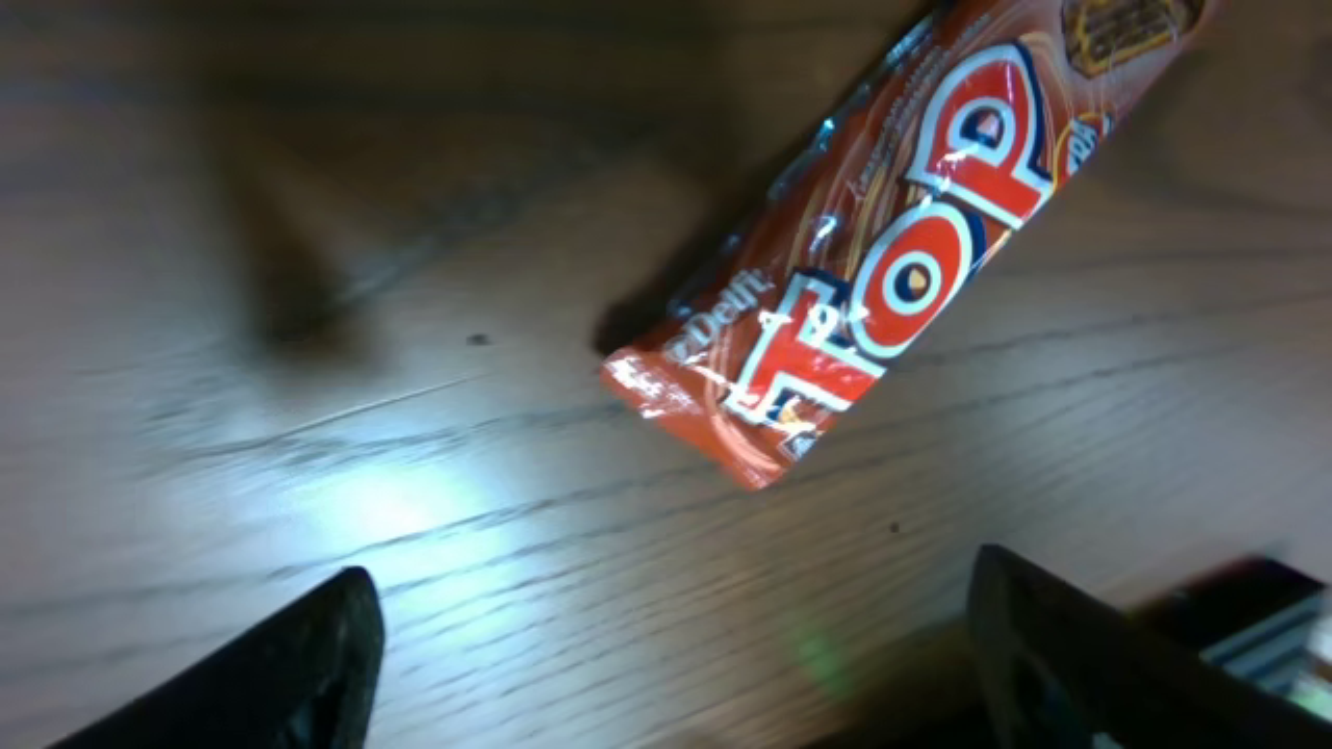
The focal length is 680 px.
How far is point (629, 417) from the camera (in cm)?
15.5
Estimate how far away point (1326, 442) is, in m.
0.268
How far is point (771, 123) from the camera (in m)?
0.145
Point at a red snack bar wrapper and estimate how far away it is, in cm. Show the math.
Position in the image: (991, 102)
Endpoints: (832, 116), (985, 260)
Size in the image = √((985 - 832)² + (260 - 116)²) = 210 px
True size ≈ 4.5 cm
Distance from the camera = focal length × true size / size in the image = 680 × 4.5 / 210 = 14.6 cm
